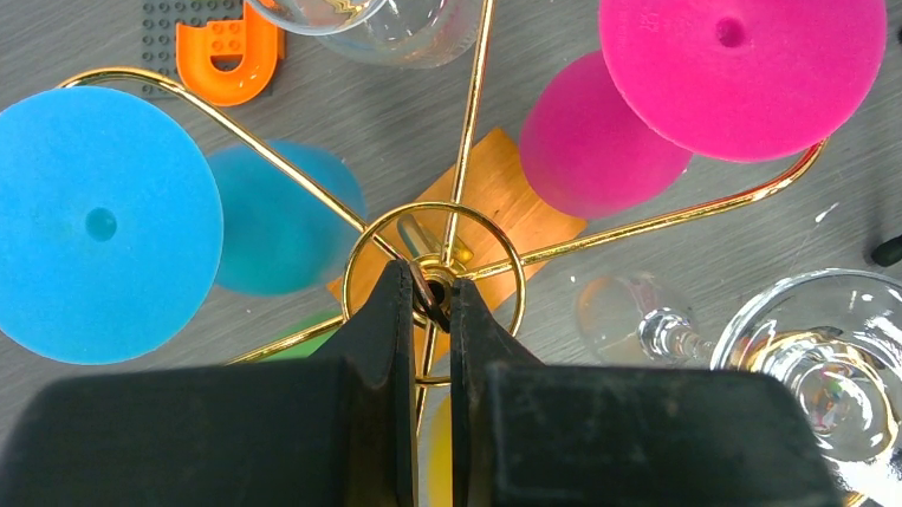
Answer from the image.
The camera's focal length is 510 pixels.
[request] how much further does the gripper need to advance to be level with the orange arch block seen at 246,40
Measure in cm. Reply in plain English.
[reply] The forward offset of the orange arch block seen at 246,40 from the gripper's fingertips along the gripper's pointing direction is 35.0 cm.
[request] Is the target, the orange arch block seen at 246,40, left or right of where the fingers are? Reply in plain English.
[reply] To line up with the orange arch block seen at 246,40, the gripper must shift left.
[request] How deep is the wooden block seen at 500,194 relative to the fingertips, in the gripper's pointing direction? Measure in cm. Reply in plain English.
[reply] Looking down the gripper's axis, the fingertips are behind the wooden block seen at 500,194 by 23.2 cm.
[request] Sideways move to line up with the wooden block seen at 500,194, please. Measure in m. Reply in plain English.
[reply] The left-right offset of the wooden block seen at 500,194 with respect to the end effector is 0.049 m right.
